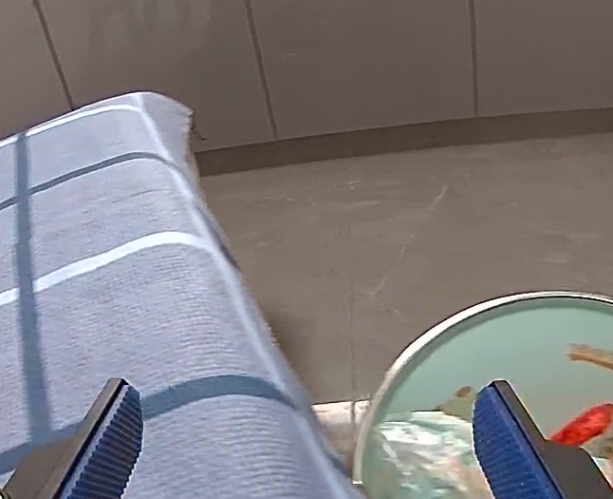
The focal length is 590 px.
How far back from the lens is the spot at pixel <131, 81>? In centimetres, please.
113.9

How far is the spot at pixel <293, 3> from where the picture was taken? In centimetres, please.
103.5

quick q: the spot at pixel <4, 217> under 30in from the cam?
Yep

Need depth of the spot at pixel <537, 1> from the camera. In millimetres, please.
1006

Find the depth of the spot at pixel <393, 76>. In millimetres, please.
1127

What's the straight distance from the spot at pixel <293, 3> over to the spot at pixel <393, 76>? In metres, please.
0.247

